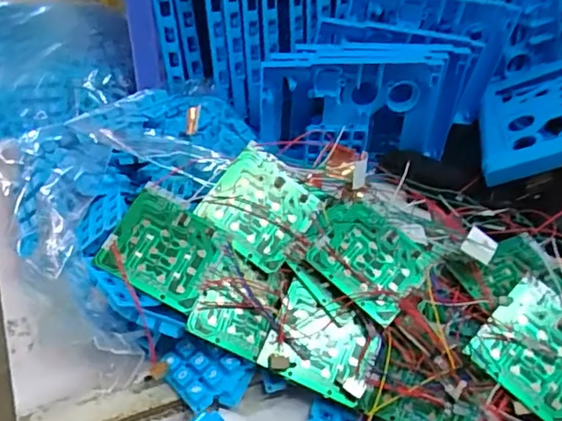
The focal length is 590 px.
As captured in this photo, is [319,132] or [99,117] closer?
[99,117]

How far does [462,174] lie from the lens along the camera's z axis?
56.4 centimetres

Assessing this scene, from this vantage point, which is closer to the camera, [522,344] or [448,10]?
[522,344]

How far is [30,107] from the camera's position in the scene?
1.883ft

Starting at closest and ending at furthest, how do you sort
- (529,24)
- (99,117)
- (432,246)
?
(432,246), (99,117), (529,24)

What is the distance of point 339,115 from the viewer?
1.827 feet

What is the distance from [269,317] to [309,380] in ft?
0.161

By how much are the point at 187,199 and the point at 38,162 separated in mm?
138

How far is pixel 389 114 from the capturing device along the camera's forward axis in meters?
0.614

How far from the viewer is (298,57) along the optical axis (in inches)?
20.47

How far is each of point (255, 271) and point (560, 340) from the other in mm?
202

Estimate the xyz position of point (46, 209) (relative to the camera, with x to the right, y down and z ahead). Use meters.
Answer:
(-0.183, -0.001, 0.450)

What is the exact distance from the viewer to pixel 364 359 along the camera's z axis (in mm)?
397

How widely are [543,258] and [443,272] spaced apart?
7.4cm

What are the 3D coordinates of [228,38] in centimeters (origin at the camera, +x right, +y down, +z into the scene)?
(-5.1, -17.0, 57.4)

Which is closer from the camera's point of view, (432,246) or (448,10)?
(432,246)

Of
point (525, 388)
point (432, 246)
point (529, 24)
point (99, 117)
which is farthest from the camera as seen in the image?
point (529, 24)

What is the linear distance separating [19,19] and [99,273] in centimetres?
41.5

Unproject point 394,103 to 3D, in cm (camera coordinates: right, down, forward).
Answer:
(10.7, -10.1, 55.7)

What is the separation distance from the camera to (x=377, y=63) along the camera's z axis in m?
0.523

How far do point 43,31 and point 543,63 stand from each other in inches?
21.57

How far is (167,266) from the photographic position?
0.389 metres

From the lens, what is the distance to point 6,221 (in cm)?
51.4
